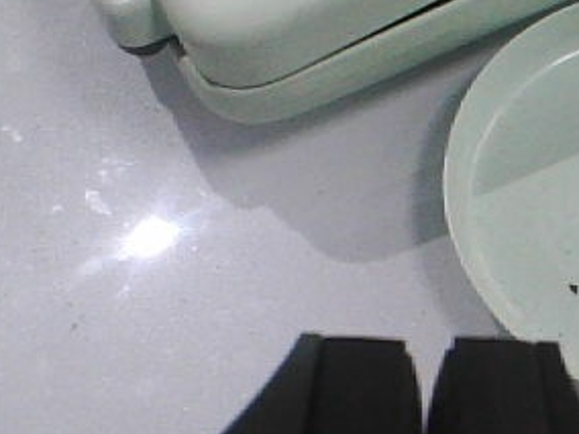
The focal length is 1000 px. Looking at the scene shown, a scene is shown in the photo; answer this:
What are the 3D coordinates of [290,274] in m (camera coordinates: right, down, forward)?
(0.001, 0.023, 0.405)

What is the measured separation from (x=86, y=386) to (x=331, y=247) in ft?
0.35

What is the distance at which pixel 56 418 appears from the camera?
0.40 meters

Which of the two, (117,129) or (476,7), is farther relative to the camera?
(117,129)

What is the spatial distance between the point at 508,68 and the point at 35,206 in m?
0.21

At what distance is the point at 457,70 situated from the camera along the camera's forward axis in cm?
43.3

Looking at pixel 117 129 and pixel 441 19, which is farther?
pixel 117 129

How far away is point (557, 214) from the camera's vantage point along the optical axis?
388mm

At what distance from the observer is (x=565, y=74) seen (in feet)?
1.36

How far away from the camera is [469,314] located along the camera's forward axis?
38.4cm

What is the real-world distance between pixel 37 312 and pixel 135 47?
0.11 metres

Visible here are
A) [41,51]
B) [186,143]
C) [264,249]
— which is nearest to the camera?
[264,249]

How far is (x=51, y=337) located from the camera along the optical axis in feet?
1.35

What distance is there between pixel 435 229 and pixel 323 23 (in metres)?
0.10

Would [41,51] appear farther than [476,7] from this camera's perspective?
Yes

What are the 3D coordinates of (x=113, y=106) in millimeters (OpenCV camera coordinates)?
(-77, -49, 456)

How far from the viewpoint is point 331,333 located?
15.40 inches

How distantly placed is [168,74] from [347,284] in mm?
133

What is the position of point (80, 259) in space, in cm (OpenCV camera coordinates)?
(-8.4, 1.7, 42.4)

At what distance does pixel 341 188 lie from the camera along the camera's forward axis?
41.8cm

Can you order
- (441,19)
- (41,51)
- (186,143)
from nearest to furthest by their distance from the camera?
(441,19) → (186,143) → (41,51)

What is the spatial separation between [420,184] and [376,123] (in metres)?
0.04

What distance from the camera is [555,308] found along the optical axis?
37.1 centimetres
